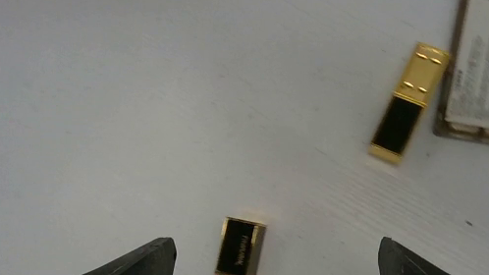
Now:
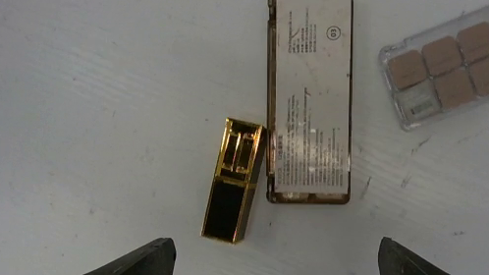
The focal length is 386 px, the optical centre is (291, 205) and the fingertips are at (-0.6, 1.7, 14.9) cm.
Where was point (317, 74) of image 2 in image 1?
out of view
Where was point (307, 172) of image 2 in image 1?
[482, 107]
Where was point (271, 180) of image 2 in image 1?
[443, 108]
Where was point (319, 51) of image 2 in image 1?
out of view
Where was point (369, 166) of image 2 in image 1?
out of view
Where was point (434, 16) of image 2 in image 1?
out of view
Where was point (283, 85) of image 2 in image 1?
[471, 26]
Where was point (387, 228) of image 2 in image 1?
out of view
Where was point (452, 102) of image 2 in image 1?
out of view
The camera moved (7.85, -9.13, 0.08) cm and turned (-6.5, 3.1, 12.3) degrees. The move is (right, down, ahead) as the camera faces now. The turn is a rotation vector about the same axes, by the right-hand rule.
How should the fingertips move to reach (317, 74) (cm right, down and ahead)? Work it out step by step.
Same point in image 1: out of view, so can't triangulate
Depth by eye ≈ 23.5 cm
Right of the camera = (x − centre x) × depth ÷ focal length = (317 − 291) × 23.5 ÷ 386 = 1.6 cm
Down from the camera = (y − centre y) × depth ÷ focal length = (74 − 205) × 23.5 ÷ 386 = -8.0 cm
Offset = (right, down, depth) − fingertips = (1.6, -8.0, 23.5) − (-0.6, 1.7, 14.9) = (2.2, -9.7, 8.6) cm
If I closed now, would that point be between the fingertips? no
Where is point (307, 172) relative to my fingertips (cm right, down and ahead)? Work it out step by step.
Same point in image 1: (482, 107)
Lens distortion: small
Without the rotation = (482, 107) rotated by (6.5, -3.1, -12.3) degrees = (434, 24)
Shift in y = 24 − 172 = -148 px
Pixels from centre = 24 − 205 = -181 px
Depth = (focal length × move down − pixels from centre × move ahead) ÷ shift = (386 × (-9.13) − (-181) × 0.08) ÷ (-148) = (-3524.18 − (-14.48)) ÷ (-148) = -3509.7 ÷ (-148) = 23.7 cm
Right of the camera = (x − centre x) × depth ÷ focal length = (307 − 291) × 23.7 ÷ 386 = 1.0 cm
Down from the camera = (y − centre y) × depth ÷ focal length = (172 − 205) × 23.7 ÷ 386 = -2.0 cm
Offset = (right, down, depth) − fingertips = (1.0, -2.0, 23.7) − (-0.6, 1.7, 14.9) = (1.6, -3.7, 8.8) cm
If I closed now, would that point be between the fingertips? no
